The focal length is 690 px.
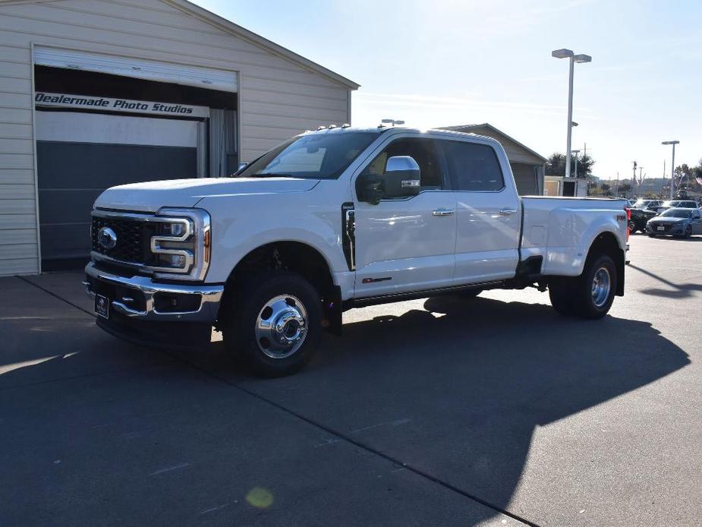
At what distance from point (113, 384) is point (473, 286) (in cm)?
375

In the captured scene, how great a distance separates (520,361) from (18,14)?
350 inches

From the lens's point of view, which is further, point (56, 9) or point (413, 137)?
point (56, 9)

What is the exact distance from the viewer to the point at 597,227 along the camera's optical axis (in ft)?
27.9

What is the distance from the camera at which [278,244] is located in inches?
226

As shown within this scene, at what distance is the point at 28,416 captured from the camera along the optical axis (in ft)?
15.4

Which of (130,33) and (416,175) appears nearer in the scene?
(416,175)

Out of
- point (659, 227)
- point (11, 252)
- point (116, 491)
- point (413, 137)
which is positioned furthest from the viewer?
point (659, 227)

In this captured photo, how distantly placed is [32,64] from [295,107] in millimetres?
4854

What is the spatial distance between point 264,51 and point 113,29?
2877 millimetres

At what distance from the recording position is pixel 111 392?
5.25 meters

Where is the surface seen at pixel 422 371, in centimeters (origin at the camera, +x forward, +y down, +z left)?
(607, 95, -63)

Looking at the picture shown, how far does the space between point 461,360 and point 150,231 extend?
3072mm

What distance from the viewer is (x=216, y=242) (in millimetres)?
5164

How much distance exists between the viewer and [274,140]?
43.9 feet

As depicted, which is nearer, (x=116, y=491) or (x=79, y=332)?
(x=116, y=491)

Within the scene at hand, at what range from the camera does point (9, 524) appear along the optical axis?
10.7 feet

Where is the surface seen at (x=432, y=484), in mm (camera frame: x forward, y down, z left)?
(3811, 1213, -451)

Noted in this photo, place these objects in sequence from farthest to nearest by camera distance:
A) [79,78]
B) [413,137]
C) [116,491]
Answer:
1. [79,78]
2. [413,137]
3. [116,491]

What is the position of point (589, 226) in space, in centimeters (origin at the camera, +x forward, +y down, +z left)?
(842, -45, -290)

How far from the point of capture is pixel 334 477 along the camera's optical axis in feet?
12.7

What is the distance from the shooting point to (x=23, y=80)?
1043 cm

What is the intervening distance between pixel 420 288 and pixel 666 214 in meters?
26.5
